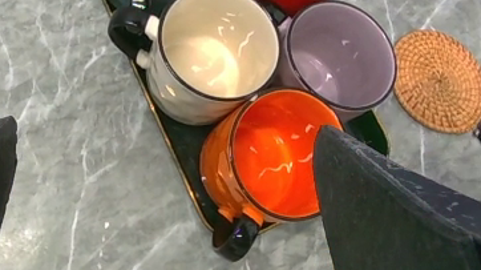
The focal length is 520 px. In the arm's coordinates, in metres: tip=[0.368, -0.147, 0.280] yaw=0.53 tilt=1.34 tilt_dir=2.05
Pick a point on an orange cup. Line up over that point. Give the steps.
Orange cup: at (258, 178)
Where the gripper would land: (91, 249)
Gap right in the picture: about 0.123 m
Gap up in the picture: about 0.055 m
Picture right, in the arm's axes = (cos(yaw), sin(yaw)) = (cos(0.53), sin(0.53)) = (0.863, 0.506)
Picture up, in the arm's axes = (-sin(yaw), cos(yaw)) = (-0.506, 0.863)
Move = gap right * picture right + gap up * picture up = 0.123 * (0.863, 0.506) + 0.055 * (-0.506, 0.863) = (0.078, 0.110) m
New position = tip + move = (0.368, -0.147) + (0.078, 0.110) = (0.446, -0.037) m
Length of the move = sqrt(0.078^2 + 0.110^2) = 0.135 m
Already lined up (within 0.02 m)? 0.135 >= 0.02, so no
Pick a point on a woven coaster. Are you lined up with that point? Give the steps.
Woven coaster: at (441, 83)
Where the gripper would land: (91, 249)
Gap right in the picture: about 0.319 m
Gap up in the picture: about 0.165 m
Picture right, in the arm's axes = (cos(yaw), sin(yaw)) = (cos(0.53), sin(0.53)) = (0.863, 0.506)
Picture up, in the arm's axes = (-sin(yaw), cos(yaw)) = (-0.506, 0.863)
Move = gap right * picture right + gap up * picture up = 0.319 * (0.863, 0.506) + 0.165 * (-0.506, 0.863) = (0.192, 0.304) m
New position = tip + move = (0.368, -0.147) + (0.192, 0.304) = (0.560, 0.157) m
Length of the move = sqrt(0.192^2 + 0.304^2) = 0.360 m
Lined up (within 0.02 m)? 0.360 >= 0.02, so no
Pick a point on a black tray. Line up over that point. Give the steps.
Black tray: at (184, 138)
Where the gripper would land: (91, 249)
Gap right in the picture: about 0.064 m
Gap up in the picture: about 0.086 m
Picture right, in the arm's axes = (cos(yaw), sin(yaw)) = (cos(0.53), sin(0.53)) = (0.863, 0.506)
Picture up, in the arm's axes = (-sin(yaw), cos(yaw)) = (-0.506, 0.863)
Move = gap right * picture right + gap up * picture up = 0.064 * (0.863, 0.506) + 0.086 * (-0.506, 0.863) = (0.012, 0.107) m
New position = tip + move = (0.368, -0.147) + (0.012, 0.107) = (0.380, -0.040) m
Length of the move = sqrt(0.012^2 + 0.107^2) = 0.108 m
Already lined up (within 0.02 m)? 0.108 >= 0.02, so no
